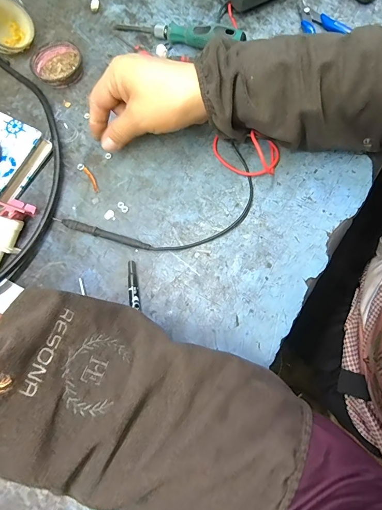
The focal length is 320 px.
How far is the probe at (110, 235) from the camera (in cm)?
33.9
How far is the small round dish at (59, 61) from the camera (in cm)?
41.0
